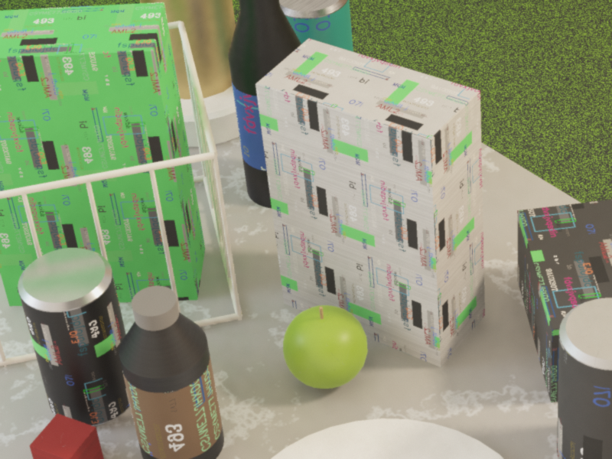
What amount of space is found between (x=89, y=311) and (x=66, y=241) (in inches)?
5.72

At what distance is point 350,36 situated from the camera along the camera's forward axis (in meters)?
1.385

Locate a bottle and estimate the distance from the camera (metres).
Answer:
[170, 381], 1.059 metres

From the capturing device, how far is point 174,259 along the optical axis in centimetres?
123.1

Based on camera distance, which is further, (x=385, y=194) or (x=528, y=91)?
(x=528, y=91)

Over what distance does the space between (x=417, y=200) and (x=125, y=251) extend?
10.31 inches

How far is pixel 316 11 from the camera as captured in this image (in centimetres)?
134.5

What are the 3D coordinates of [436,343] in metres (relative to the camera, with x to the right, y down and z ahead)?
(0.095, 0.083, 1.162)

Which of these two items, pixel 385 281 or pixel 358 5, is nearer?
pixel 385 281

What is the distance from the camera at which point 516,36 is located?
9.450ft

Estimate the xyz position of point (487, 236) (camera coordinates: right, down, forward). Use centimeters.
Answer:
(14.7, 0.6, 128.6)

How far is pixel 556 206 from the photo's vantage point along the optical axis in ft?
3.917

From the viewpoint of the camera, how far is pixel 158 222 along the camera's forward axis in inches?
47.54

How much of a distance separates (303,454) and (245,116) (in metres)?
0.312

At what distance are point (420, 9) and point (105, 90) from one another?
1907 mm

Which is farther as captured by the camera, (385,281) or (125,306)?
(125,306)

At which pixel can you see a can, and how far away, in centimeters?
(76, 333), 109.8 centimeters

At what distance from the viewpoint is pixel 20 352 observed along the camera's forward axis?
122.9cm

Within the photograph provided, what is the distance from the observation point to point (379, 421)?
3.676ft
